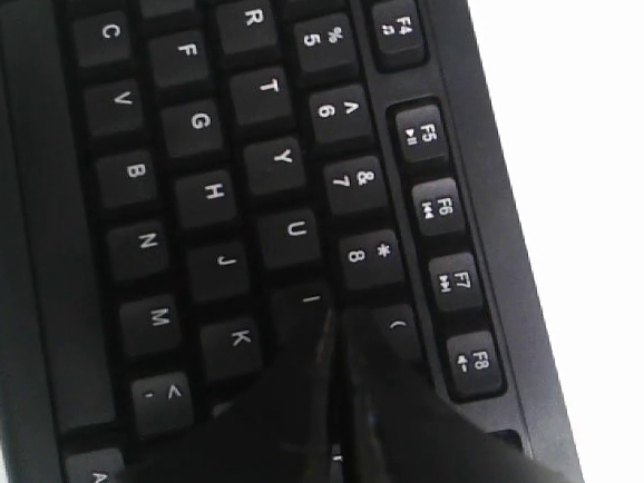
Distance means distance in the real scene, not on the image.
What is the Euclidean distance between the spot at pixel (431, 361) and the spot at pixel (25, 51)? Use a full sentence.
A straight line from the spot at pixel (431, 361) to the spot at pixel (25, 51) would be 13.2 cm long.
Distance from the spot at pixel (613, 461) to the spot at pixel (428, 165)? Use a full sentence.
In the real scene, the spot at pixel (428, 165) and the spot at pixel (613, 461) are separated by 9.6 cm, point to point.
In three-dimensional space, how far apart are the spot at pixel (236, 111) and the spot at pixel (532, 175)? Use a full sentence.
A string stretched from the spot at pixel (236, 111) to the spot at pixel (532, 175) would measure 8.3 cm.
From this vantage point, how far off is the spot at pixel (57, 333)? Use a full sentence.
In this image, the depth of the spot at pixel (57, 333) is roughly 14.1 cm.
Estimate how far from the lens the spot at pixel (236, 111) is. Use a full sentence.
By my estimate, the spot at pixel (236, 111) is 13.9 cm from the camera.
